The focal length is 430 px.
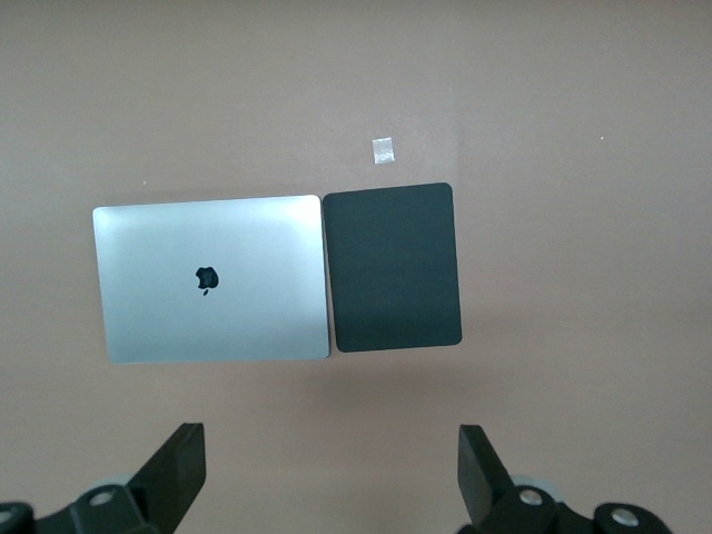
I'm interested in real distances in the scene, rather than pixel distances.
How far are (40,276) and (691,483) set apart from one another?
914 millimetres

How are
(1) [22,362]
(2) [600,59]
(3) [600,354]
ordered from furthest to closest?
(1) [22,362] > (3) [600,354] > (2) [600,59]

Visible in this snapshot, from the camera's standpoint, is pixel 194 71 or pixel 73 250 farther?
pixel 73 250

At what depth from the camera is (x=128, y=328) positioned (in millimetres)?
575

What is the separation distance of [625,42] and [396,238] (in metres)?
0.355

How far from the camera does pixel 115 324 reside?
57.7 cm

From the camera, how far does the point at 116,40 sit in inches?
21.53

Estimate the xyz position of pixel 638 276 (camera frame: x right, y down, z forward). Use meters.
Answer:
(0.348, 0.006, 0.535)

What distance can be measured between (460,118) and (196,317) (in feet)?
1.381

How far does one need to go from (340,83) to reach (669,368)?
1.803 ft

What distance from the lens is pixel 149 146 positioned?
55.9 cm

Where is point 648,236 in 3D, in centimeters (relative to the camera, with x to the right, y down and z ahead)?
(35.7, -4.4, 52.8)

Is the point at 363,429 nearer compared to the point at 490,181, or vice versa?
the point at 490,181

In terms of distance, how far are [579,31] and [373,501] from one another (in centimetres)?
65.5

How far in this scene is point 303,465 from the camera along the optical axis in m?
0.594

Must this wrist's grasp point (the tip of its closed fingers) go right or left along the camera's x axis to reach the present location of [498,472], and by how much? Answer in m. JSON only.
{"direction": "right", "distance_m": 0.048}

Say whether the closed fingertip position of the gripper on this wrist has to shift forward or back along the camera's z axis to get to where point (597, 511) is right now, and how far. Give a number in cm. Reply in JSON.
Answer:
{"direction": "back", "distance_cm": 6.6}

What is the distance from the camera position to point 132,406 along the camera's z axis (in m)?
0.601

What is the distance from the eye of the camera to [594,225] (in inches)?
20.92

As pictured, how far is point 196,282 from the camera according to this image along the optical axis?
21.98 inches

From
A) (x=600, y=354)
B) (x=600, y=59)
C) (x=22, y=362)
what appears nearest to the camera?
(x=600, y=59)

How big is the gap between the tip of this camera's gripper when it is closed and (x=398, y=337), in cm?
40.4

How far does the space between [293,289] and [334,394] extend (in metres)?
0.153

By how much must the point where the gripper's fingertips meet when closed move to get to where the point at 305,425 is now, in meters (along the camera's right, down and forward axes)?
(-0.063, 0.147, 0.422)

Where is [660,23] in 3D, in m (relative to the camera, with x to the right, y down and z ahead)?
(0.351, -0.290, 0.501)

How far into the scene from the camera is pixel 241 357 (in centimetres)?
56.9
